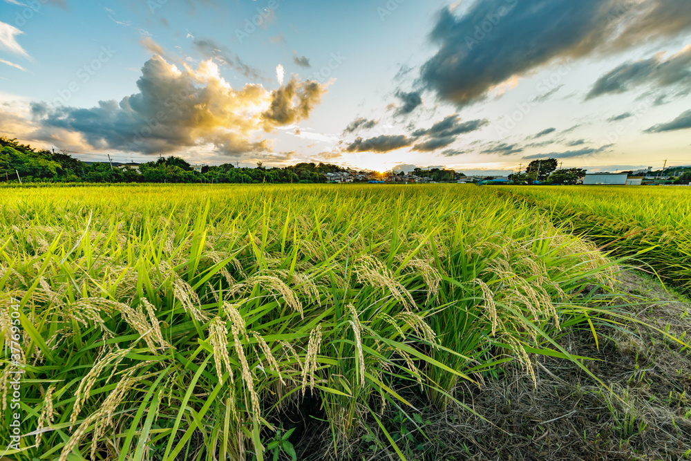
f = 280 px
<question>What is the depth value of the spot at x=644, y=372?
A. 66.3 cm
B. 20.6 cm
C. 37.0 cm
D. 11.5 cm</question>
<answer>A.</answer>
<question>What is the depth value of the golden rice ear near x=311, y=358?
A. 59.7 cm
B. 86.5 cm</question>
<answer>A.</answer>
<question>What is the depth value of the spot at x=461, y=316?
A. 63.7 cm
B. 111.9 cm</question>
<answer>A.</answer>
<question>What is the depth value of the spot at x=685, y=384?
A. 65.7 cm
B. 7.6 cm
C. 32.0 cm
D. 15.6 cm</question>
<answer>A.</answer>
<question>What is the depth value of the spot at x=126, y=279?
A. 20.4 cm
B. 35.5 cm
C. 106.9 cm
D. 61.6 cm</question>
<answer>D.</answer>
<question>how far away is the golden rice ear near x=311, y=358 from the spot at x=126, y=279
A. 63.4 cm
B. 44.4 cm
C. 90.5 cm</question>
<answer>B.</answer>
